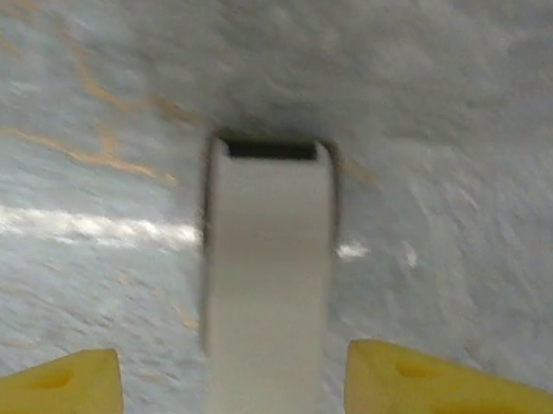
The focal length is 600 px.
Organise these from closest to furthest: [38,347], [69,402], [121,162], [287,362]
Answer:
[69,402] → [287,362] → [121,162] → [38,347]

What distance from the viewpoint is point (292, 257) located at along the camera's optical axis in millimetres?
110

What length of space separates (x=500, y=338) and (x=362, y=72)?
78 mm

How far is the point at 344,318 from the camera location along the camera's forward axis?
15.5 centimetres

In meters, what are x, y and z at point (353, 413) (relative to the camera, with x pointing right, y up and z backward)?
(0.011, -0.030, -0.093)

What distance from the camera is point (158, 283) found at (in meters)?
0.149

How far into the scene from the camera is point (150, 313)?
15.3 centimetres

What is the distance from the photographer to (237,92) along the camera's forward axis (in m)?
0.130

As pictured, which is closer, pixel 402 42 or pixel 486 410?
pixel 486 410

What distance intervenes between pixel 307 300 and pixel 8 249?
0.259 ft

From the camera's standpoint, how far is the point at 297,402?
0.384 ft

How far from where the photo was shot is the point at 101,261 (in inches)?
5.77

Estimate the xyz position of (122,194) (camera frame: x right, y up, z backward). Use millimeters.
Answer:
(-36, 3, -139)

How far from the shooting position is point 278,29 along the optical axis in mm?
125

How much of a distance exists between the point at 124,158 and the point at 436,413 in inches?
3.51

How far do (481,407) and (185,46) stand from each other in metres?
0.088

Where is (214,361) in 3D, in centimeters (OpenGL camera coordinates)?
(-1.2, -2.9, -11.5)

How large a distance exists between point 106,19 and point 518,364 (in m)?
0.133

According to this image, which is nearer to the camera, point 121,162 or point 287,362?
point 287,362

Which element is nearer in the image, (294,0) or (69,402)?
(69,402)

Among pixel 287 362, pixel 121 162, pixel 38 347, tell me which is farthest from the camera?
pixel 38 347

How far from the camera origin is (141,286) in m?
0.150

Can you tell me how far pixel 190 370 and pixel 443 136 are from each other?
3.46 inches
